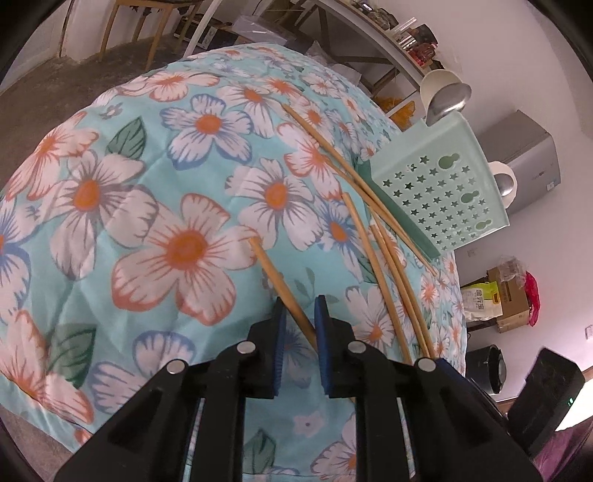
Query: Range to point [424, 234]?
Result: 270 millimeters
Query: Let me check the distance from point [211, 320] to point [298, 283].
Result: 54 millimeters
Query: Camera distance of point [339, 393]?
Result: 63 millimeters
Query: Estimate depth: point [492, 253].
Result: 1588 millimeters
Query: does point [211, 320] sit closer to the lens than point [298, 283] does
Return a boolean.
Result: true
Query: Give the 3D distance separating point [424, 234] and point [455, 271].
Result: 161 millimeters
Query: Of point [182, 405] and point [455, 271], which sits deeper in the scene?
Result: point [455, 271]
Query: Judging from the image, how far is point [492, 253] from point [182, 405]?
Result: 2454 millimeters
